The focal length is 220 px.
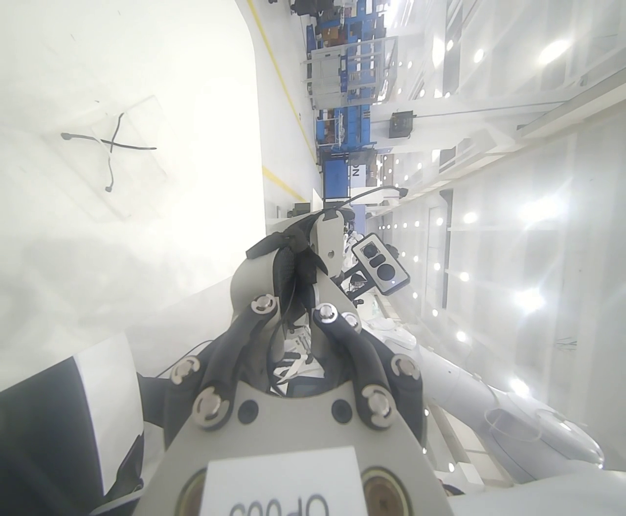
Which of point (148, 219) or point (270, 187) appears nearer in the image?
point (148, 219)

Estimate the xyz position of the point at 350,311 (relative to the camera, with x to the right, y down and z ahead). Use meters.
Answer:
(0.022, 0.024, 0.095)

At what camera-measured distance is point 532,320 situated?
359.6 cm

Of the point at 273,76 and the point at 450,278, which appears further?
the point at 450,278

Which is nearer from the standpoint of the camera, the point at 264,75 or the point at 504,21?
the point at 264,75

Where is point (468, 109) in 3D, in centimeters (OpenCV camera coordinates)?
(340.6, -300.1, 444.4)

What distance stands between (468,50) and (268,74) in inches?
182.32

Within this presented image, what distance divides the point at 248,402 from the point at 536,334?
208.78 inches

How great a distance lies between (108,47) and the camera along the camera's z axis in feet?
0.727

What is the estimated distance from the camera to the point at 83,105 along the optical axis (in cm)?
20.0

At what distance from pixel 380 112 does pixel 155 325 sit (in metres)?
5.906

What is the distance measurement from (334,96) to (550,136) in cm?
398.0

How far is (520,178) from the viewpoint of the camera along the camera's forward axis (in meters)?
4.037

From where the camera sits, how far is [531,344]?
11.720 feet

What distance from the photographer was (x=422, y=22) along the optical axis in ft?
15.770

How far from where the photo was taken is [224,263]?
1.412 ft

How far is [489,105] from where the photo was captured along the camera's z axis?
167.44 inches
